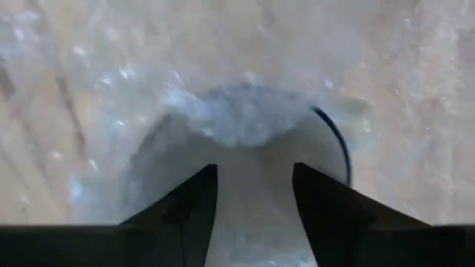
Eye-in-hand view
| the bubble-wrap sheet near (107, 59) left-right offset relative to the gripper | left 9.7 cm |
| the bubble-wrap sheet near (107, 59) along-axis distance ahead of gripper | 7.0 cm |
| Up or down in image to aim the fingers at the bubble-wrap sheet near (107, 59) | up |
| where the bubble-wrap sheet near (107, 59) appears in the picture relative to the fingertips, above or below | above |
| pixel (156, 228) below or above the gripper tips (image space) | below |
